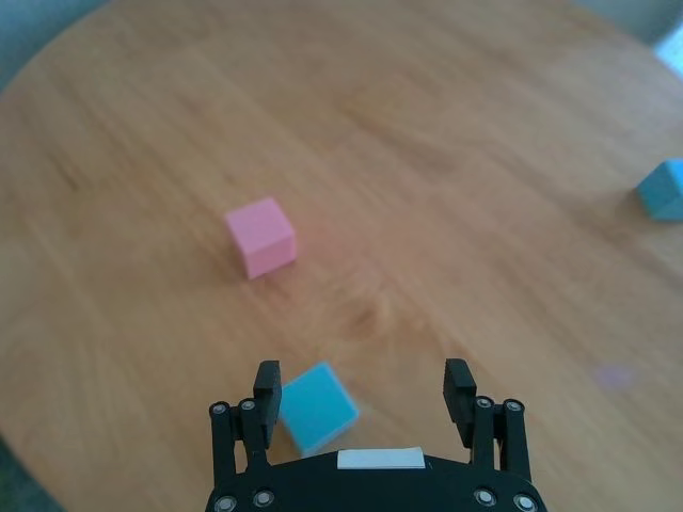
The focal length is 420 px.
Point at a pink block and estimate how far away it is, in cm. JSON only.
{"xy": [261, 236], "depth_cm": 23.4}
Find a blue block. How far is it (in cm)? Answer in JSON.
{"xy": [317, 405], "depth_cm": 19.1}
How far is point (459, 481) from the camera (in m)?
0.10
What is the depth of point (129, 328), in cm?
23.3
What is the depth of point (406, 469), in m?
0.10
